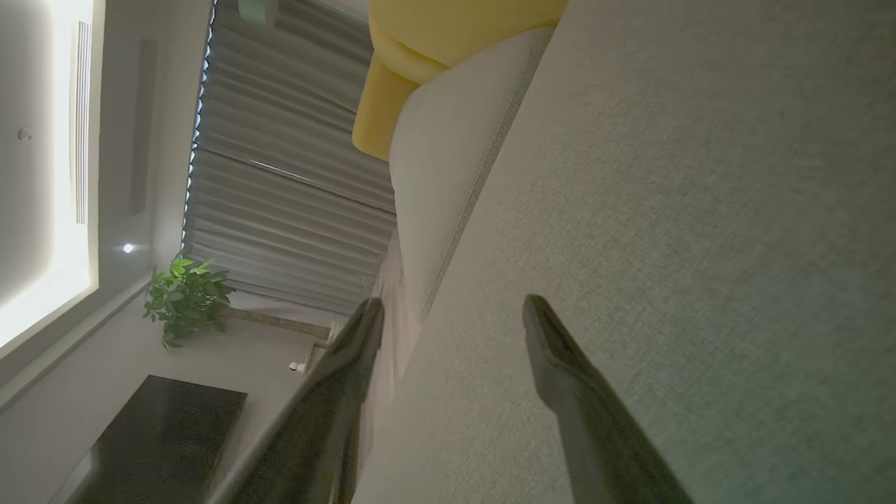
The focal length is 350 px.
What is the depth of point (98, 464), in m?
1.901
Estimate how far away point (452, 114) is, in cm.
73.8
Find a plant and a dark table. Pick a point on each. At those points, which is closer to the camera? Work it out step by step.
Plant: at (185, 297), depth ≈ 293.1 cm
Dark table: at (162, 442), depth ≈ 215.3 cm
Comparison: 215.3 < 293.1
Answer: dark table
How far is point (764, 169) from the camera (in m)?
0.117
